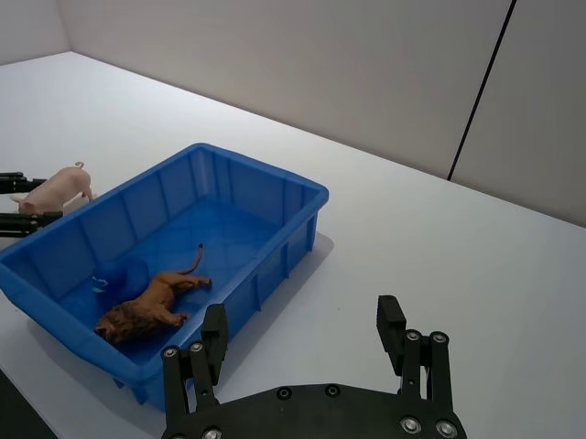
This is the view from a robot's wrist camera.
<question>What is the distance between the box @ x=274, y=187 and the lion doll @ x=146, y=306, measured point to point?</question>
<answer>17.7 cm.</answer>
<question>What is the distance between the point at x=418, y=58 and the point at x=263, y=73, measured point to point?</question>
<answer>26.9 cm.</answer>
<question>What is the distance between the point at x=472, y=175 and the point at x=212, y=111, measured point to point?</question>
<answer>45.6 cm.</answer>
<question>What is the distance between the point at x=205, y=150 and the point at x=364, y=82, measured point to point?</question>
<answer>26.2 cm.</answer>
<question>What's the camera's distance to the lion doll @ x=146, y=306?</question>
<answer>29.3 cm.</answer>
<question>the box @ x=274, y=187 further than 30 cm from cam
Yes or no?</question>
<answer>Yes.</answer>
